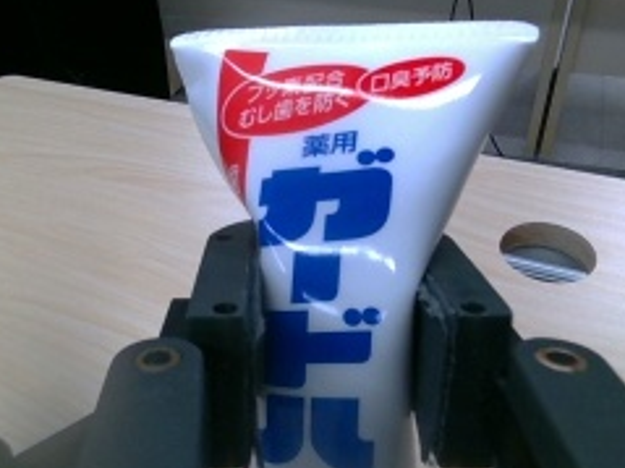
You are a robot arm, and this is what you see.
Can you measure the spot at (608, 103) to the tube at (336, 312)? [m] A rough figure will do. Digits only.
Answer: 1.45
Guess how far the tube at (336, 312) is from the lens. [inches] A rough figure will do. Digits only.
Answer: 3
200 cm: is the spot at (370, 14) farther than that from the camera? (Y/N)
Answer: N.
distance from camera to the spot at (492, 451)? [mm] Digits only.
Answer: 79
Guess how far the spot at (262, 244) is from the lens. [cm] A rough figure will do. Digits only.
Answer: 9
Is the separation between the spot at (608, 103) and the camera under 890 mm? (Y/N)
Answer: N.
